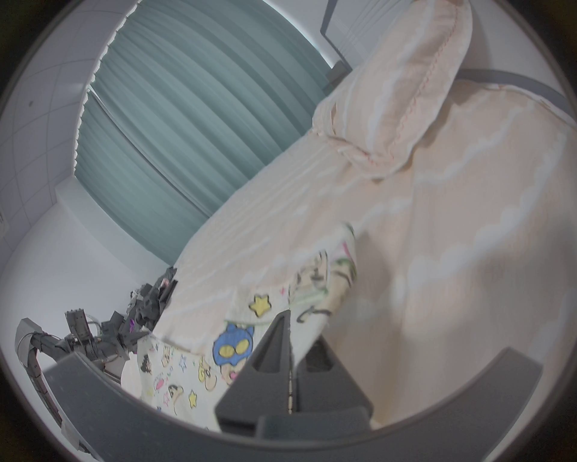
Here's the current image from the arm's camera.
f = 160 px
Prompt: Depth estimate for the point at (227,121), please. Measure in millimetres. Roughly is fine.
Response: about 1063 mm

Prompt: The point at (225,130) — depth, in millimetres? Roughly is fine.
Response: about 1109 mm

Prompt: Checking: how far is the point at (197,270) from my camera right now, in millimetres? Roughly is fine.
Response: about 443 mm

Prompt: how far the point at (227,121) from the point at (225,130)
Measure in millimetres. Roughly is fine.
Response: about 79 mm

